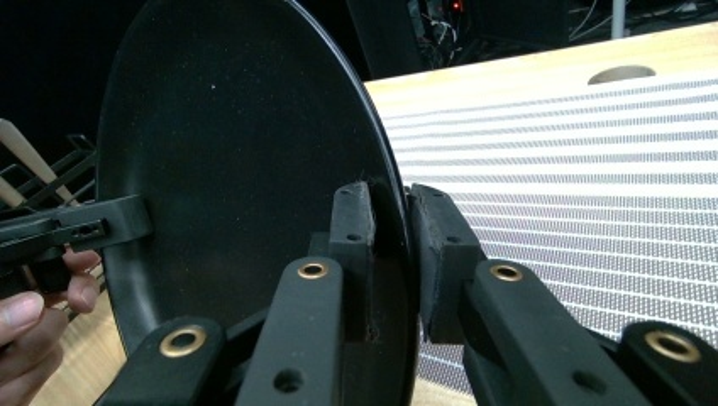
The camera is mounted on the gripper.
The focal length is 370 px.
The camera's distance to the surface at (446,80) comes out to 465 millimetres.
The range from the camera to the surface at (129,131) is 202 millimetres.
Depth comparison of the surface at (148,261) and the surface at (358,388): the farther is the surface at (148,261).
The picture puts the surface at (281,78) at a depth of 131 millimetres.
